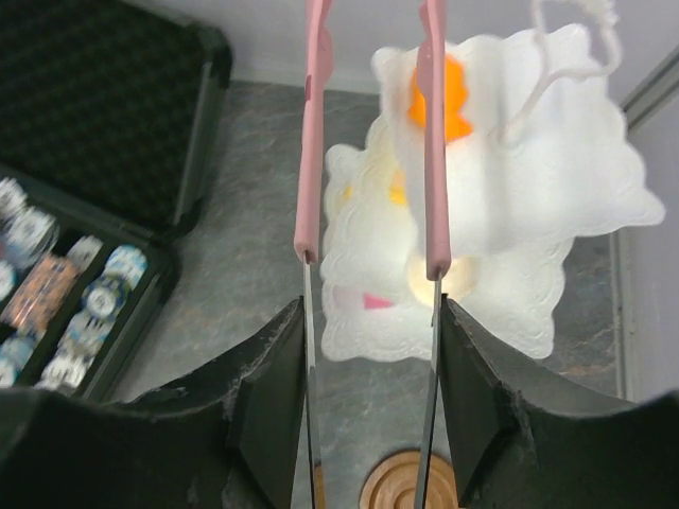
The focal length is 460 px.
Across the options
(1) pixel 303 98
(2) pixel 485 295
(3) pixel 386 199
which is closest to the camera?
(2) pixel 485 295

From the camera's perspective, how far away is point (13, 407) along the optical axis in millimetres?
36

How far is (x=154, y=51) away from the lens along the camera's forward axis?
42.2cm

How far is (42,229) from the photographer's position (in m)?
0.483

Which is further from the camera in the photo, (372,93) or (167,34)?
(372,93)

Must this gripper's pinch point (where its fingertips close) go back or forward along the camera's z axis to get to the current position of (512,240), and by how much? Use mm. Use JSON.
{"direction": "forward", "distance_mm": 109}

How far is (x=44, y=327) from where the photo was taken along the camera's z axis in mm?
454

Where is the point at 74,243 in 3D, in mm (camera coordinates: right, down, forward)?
(-271, -11, 495)

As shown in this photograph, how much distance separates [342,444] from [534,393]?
17.25 inches

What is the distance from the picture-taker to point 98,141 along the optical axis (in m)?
0.475

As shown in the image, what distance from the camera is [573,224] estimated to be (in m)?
0.256

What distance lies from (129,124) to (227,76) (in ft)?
0.366

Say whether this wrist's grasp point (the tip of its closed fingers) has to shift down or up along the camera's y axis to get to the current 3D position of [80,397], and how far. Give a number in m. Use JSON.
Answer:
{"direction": "down", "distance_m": 0.114}

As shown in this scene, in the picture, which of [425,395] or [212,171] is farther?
[212,171]

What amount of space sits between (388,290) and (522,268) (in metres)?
0.113

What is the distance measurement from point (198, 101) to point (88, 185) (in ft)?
0.556

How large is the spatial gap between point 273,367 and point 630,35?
55.6 centimetres

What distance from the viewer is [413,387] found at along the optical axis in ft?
1.594

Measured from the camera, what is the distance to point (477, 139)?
27.7 centimetres

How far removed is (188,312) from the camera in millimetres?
512

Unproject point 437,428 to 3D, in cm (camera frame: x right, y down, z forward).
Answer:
(10.3, 18.3, 47.2)

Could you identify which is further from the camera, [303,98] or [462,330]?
[303,98]

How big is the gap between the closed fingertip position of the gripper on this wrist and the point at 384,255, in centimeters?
24.1

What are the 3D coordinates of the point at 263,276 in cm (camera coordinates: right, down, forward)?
(-8.3, 2.4, 52.1)

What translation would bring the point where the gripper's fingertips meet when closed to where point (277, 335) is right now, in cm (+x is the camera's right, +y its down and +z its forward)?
(-2.6, 0.2, -4.0)

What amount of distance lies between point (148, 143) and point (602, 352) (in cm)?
53.0

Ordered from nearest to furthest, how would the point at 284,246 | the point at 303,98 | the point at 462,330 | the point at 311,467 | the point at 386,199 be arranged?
the point at 462,330 < the point at 386,199 < the point at 311,467 < the point at 284,246 < the point at 303,98
